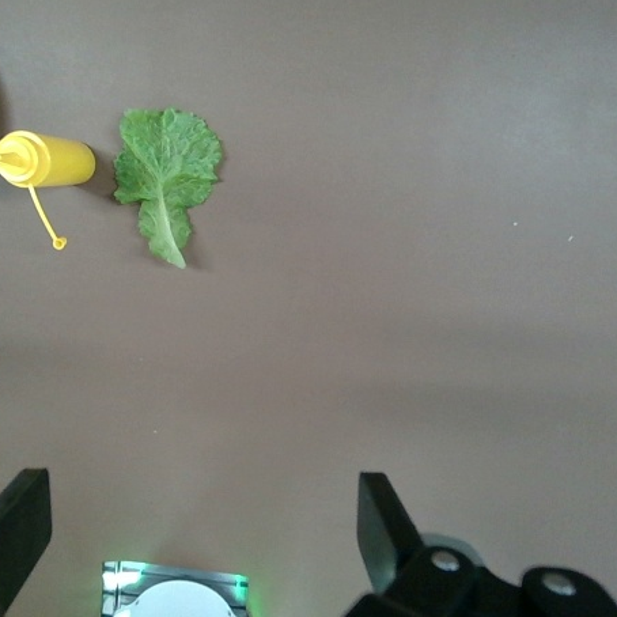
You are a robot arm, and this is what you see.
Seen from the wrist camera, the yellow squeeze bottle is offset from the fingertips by 0.166 m to the left.
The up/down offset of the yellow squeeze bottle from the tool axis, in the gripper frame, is 0.138 m up.
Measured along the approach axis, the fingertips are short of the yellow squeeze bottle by 0.296 m.
